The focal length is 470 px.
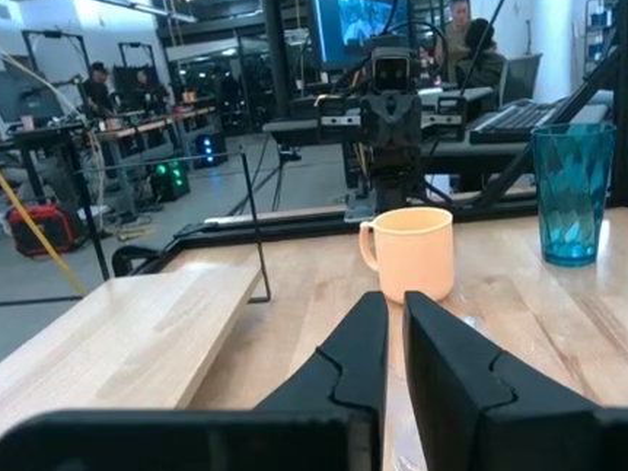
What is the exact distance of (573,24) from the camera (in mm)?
3265

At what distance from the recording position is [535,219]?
698mm

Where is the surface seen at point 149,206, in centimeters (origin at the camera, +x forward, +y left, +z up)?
(499.1, 168.1, 30.0)

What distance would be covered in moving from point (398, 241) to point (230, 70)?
4.963 m

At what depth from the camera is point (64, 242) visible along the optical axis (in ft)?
13.227

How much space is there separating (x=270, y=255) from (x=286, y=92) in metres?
0.631

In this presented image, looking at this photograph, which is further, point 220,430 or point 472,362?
point 472,362

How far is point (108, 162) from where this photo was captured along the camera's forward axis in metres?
4.617

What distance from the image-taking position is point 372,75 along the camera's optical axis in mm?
574

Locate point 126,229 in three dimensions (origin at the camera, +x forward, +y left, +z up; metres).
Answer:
(4.227, 1.621, 0.051)

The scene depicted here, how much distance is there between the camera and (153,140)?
17.182 feet

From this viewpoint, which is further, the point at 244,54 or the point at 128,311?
the point at 244,54

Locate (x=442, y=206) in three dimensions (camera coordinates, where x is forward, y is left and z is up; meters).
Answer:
(0.757, -0.210, 0.048)

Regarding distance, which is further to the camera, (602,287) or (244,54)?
(244,54)

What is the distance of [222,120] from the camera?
16.765ft

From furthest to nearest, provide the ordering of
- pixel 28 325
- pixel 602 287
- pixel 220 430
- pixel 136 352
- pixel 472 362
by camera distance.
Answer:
pixel 28 325 → pixel 602 287 → pixel 136 352 → pixel 472 362 → pixel 220 430

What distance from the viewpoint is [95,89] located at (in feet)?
15.323

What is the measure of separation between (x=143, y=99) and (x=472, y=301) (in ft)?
16.645

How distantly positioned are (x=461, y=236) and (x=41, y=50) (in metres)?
5.049

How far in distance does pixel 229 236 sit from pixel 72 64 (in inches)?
188.27

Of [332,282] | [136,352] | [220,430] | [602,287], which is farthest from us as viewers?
[332,282]

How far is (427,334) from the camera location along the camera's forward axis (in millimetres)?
82

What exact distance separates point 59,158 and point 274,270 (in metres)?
4.340
